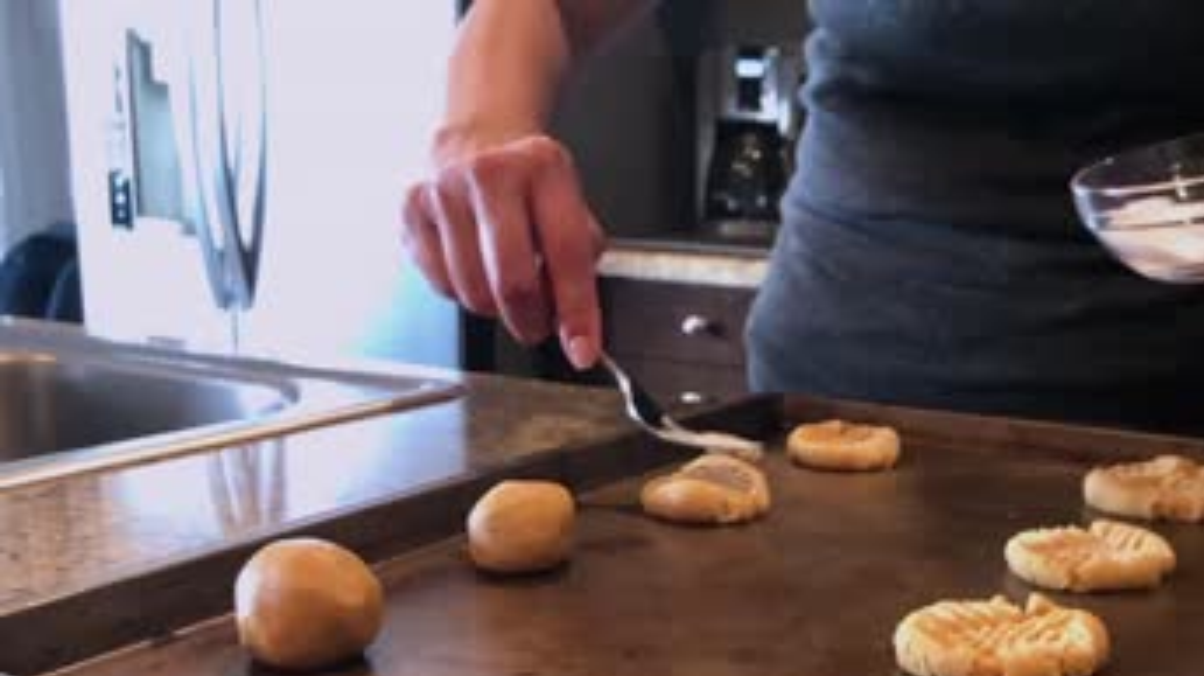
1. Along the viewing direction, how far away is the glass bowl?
38.9 inches
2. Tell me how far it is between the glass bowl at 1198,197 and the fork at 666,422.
10.3 inches
